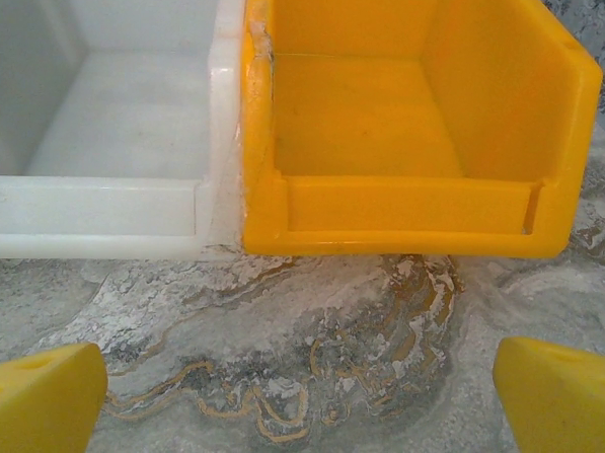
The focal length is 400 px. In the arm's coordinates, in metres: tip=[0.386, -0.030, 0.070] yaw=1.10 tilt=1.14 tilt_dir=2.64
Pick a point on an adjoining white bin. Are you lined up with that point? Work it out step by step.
Adjoining white bin: pixel (104, 67)
Where the gripper would land, going straight down: (294, 415)
Offset right in the image ≈ -0.119 m
Offset up in the image ≈ 0.201 m
Image right, in the arm's axes = (cos(yaw), sin(yaw)) = (cos(1.10), sin(1.10)) = (0.454, 0.891)
Image up, in the arm's axes = (-sin(yaw), cos(yaw)) = (-0.891, 0.454)
Move = offset right * image right + offset up * image up = -0.119 * (0.454, 0.891) + 0.201 * (-0.891, 0.454) = (-0.233, -0.015) m
Target = tip + move = (0.386, -0.030) + (-0.233, -0.015) = (0.153, -0.045) m
Distance to move = sqrt((-0.233)^2 + (-0.015)^2) = 0.233 m
Lined up (within 0.02 m)? 0.233 >= 0.02, so no
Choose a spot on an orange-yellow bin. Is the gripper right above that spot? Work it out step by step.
Orange-yellow bin: pixel (420, 100)
Where the gripper would land, going straight down: (294, 415)
Offset right in the image ≈ 0.077 m
Offset up in the image ≈ 0.172 m
Image right, in the arm's axes = (cos(yaw), sin(yaw)) = (cos(1.10), sin(1.10)) = (0.454, 0.891)
Image up, in the arm's axes = (-sin(yaw), cos(yaw)) = (-0.891, 0.454)
Move = offset right * image right + offset up * image up = 0.077 * (0.454, 0.891) + 0.172 * (-0.891, 0.454) = (-0.118, 0.147) m
Target = tip + move = (0.386, -0.030) + (-0.118, 0.147) = (0.268, 0.117) m
Distance to move = sqrt((-0.118)^2 + 0.147^2) = 0.189 m
Lined up (within 0.02 m)? 0.189 >= 0.02, so no
